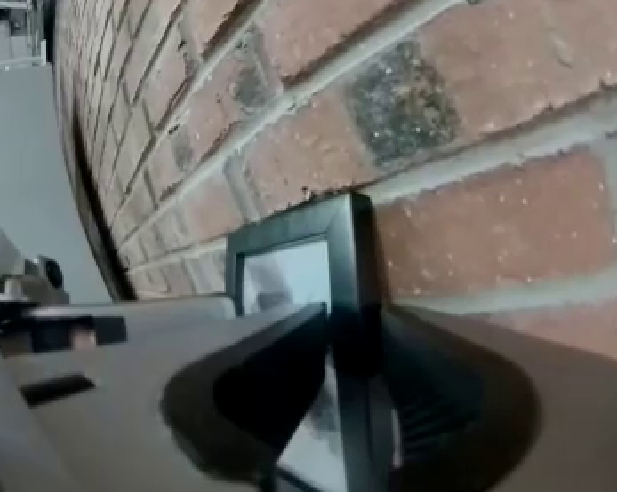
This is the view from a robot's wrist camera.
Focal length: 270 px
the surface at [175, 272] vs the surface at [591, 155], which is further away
The surface at [175, 272]

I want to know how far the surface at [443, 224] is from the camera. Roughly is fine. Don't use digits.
Nine centimetres

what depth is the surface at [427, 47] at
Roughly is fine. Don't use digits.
Seven centimetres

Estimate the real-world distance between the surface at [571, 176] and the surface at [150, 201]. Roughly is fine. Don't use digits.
Thirty-eight centimetres

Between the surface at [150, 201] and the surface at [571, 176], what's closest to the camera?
The surface at [571, 176]

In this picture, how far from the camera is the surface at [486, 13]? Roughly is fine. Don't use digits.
Five centimetres

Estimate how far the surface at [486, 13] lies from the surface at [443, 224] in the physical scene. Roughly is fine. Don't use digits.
Eight centimetres

